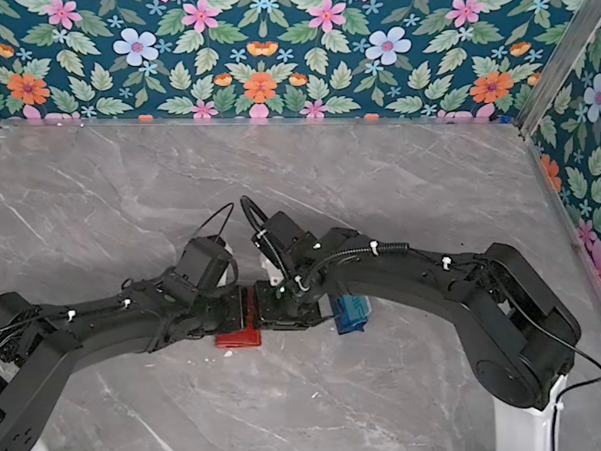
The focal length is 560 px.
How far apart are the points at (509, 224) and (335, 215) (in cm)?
32.7
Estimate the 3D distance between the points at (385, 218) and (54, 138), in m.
0.711
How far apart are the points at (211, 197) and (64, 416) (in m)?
0.464
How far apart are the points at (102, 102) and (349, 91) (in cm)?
53.6
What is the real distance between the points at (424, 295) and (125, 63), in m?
0.795
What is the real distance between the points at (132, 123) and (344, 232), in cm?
67.3
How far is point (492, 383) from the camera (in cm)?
53.7
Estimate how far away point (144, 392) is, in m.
0.877
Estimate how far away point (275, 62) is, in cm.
115.3
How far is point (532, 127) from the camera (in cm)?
124.9
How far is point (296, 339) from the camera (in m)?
0.928
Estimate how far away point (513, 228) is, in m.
1.066
